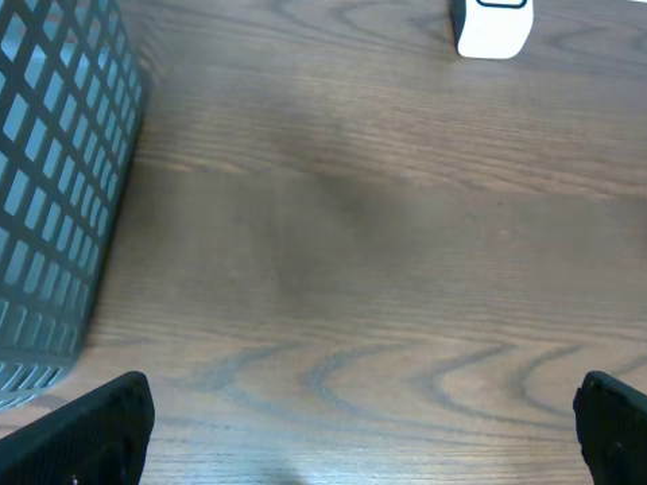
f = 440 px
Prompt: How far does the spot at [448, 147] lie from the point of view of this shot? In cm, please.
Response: 52.3 cm

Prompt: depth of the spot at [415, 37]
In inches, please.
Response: 22.7 in

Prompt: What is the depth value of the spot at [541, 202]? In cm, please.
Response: 50.6 cm

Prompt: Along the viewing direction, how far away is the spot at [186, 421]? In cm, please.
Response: 40.8 cm

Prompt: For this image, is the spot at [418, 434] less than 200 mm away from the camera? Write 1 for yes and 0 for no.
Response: 0

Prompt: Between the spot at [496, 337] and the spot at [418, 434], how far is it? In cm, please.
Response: 12.9 cm

